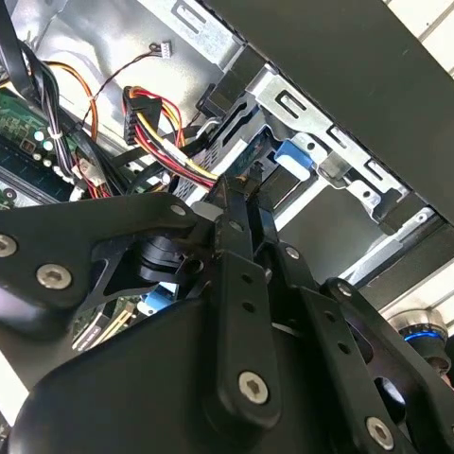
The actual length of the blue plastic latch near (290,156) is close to 0.6 inches.
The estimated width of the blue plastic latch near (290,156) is 0.4 inches.
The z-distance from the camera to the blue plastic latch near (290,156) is 6.2 inches.
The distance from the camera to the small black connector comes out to 6.6 inches.
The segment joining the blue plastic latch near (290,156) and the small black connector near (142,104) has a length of 2.7 inches.
